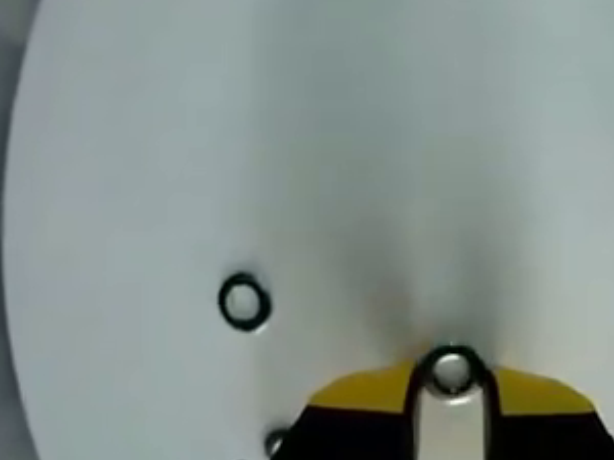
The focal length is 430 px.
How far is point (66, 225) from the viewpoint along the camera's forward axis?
16.5cm

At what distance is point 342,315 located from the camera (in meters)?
0.13

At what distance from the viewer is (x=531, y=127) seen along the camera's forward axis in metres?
0.12

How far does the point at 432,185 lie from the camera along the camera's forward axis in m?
0.12

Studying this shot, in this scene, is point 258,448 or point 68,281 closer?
point 258,448

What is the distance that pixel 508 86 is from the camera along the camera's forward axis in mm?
119

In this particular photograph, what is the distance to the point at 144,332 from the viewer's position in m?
0.15

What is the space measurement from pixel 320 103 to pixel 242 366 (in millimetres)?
89

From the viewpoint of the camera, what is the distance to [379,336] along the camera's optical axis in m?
0.13

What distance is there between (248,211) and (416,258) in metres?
0.06

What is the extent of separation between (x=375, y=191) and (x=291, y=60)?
54 mm

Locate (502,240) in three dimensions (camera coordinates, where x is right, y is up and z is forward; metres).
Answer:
(0.057, -0.004, 0.118)

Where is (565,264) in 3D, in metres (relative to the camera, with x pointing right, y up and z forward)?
(0.075, -0.012, 0.112)

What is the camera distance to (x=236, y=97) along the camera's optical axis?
145 millimetres

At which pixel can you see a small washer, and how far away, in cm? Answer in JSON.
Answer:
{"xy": [453, 373], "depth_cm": 11.8}

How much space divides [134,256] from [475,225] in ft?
0.39
